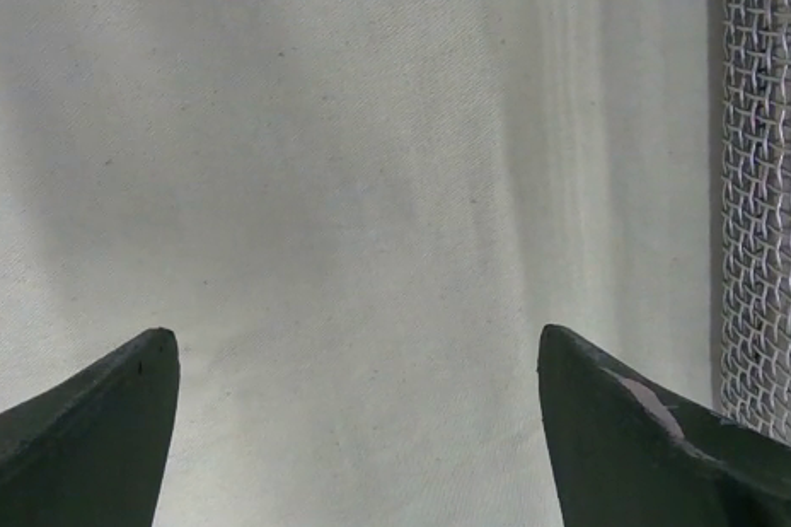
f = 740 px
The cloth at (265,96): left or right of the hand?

Left

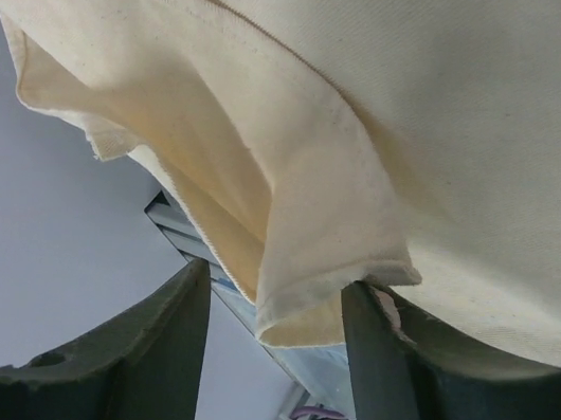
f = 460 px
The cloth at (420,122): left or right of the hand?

Right

